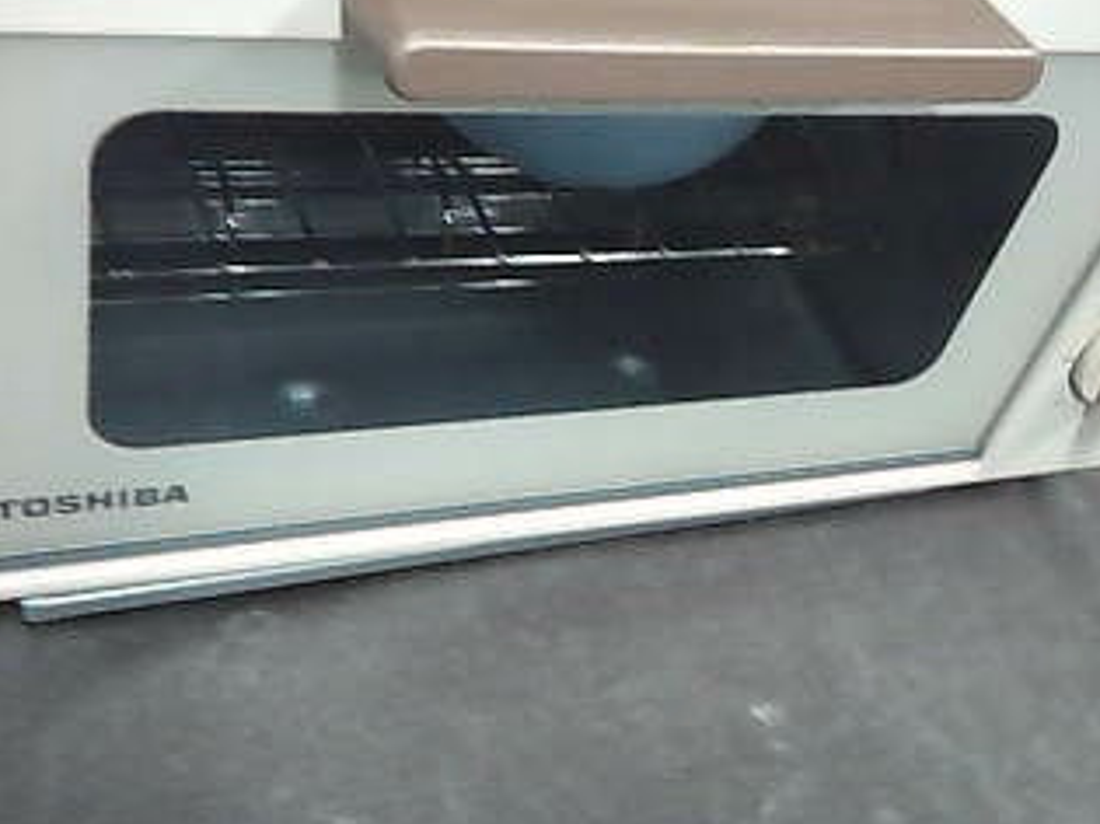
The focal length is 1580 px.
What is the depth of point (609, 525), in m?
0.434
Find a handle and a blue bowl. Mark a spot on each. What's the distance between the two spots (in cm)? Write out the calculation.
Handle: pixel (455, 36), depth ≈ 26.0 cm
Blue bowl: pixel (665, 155), depth ≈ 33.9 cm
Offset in the image plane ≈ 3.6 cm
Depth offset = 33.9 − 26.0 = 7.9 cm
Distance = √(offset in the image plane² + depth offset²) = √(3.6² + 7.9²) = 8.7 cm
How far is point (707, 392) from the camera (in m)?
0.411
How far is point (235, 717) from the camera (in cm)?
39.4
